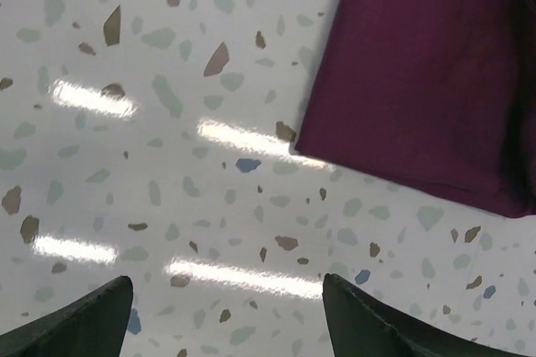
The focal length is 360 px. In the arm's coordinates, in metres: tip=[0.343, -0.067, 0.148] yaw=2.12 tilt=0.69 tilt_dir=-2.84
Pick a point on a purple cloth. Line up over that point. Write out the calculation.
Purple cloth: pixel (414, 92)
Going straight down, the gripper lands at: (199, 221)
Offset right in the image: about 0.167 m
Offset up in the image: about 0.101 m
Image right, in the arm's axes = (cos(yaw), sin(yaw)) = (cos(2.12), sin(2.12)) = (-0.522, 0.853)
Image up, in the arm's axes = (-sin(yaw), cos(yaw)) = (-0.853, -0.522)
Move = offset right * image right + offset up * image up = 0.167 * (-0.522, 0.853) + 0.101 * (-0.853, -0.522) = (-0.173, 0.090) m
New position = tip + move = (0.343, -0.067) + (-0.173, 0.090) = (0.170, 0.023) m
Distance to move = sqrt((-0.173)^2 + 0.090^2) = 0.195 m
Lined up to begin with (within 0.02 m)? 0.195 >= 0.02, so no
